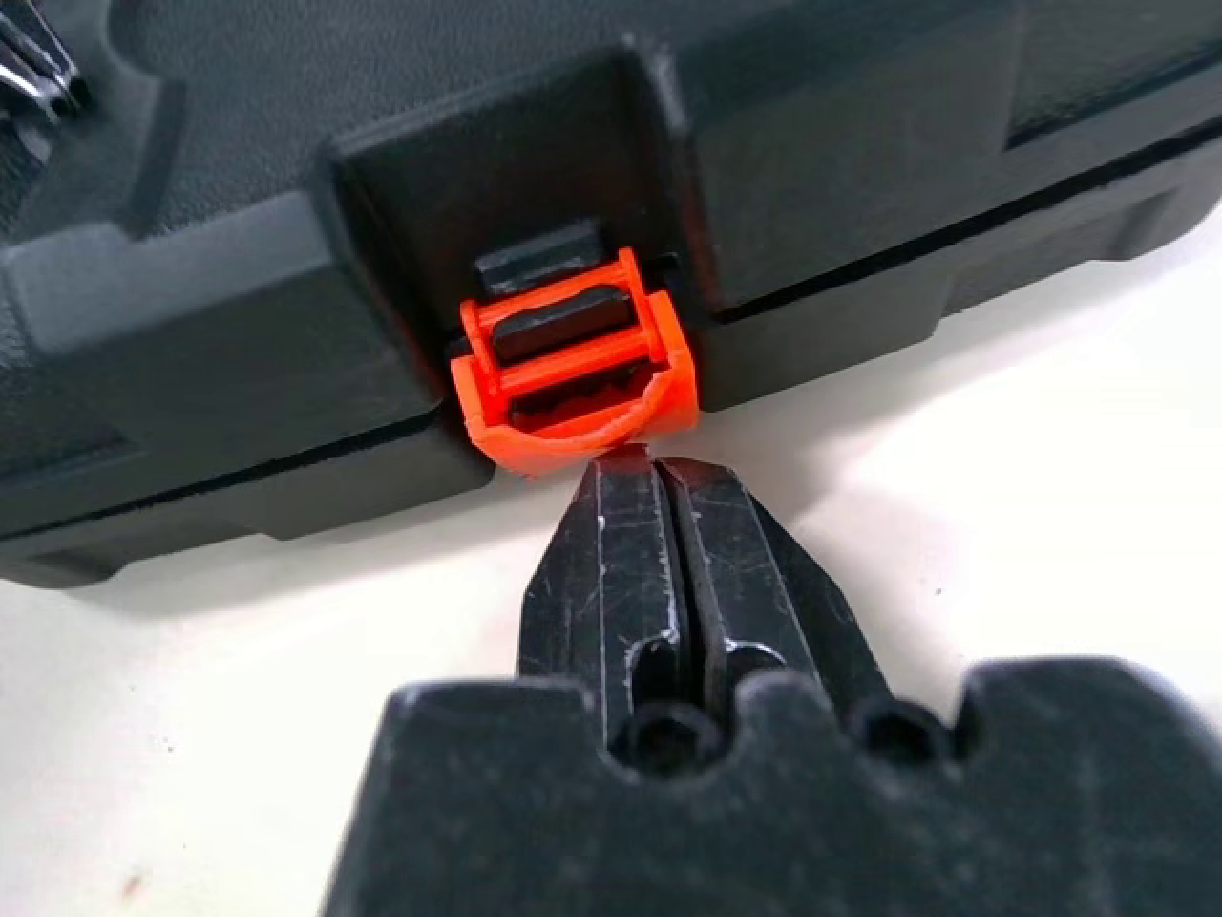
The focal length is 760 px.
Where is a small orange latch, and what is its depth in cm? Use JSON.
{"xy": [548, 409], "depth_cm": 9.3}
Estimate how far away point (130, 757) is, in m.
0.112
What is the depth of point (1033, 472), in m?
0.101
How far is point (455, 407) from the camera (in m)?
0.101
